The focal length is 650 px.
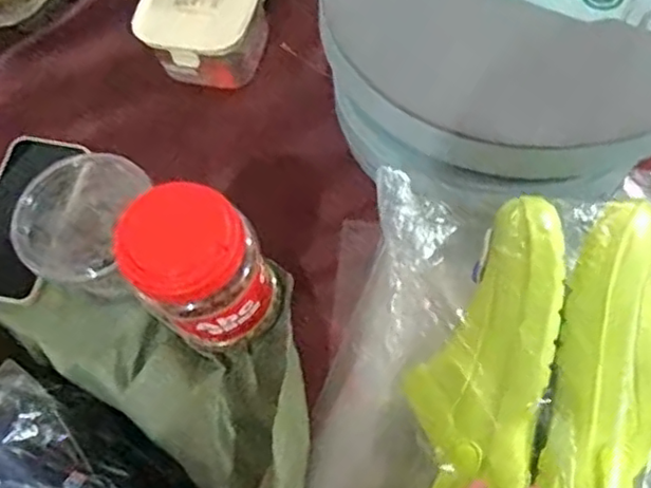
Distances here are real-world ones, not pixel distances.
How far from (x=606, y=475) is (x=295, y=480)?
0.709 ft

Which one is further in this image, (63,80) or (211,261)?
(63,80)

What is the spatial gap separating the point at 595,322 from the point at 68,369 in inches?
17.18

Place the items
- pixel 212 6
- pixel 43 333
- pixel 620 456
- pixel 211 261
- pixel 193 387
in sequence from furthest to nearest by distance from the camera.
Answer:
pixel 212 6 > pixel 43 333 > pixel 193 387 > pixel 211 261 > pixel 620 456

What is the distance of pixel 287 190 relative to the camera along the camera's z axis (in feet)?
2.114

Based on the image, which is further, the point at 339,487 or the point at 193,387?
the point at 193,387

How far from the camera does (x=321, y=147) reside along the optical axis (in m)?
0.642

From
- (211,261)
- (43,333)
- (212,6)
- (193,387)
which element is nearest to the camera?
(211,261)

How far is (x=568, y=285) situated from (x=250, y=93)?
0.393m

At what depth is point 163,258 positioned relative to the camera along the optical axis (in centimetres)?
46.5

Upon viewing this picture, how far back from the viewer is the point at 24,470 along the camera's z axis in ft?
1.746

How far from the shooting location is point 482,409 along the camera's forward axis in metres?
0.407

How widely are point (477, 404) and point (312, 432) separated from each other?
14.8 centimetres

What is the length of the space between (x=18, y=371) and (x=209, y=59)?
333mm

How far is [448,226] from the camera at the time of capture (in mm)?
493

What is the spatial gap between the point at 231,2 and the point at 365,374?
0.368 metres

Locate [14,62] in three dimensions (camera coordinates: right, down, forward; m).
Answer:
(-0.304, -0.176, 0.712)

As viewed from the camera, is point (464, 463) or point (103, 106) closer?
point (464, 463)

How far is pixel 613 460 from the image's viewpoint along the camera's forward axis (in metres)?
0.378

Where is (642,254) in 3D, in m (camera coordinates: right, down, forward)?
(0.215, 0.007, 0.421)

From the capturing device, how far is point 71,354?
22.89 inches

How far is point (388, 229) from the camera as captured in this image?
0.478m

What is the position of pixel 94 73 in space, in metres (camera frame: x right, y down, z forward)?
(-0.230, -0.169, 0.717)
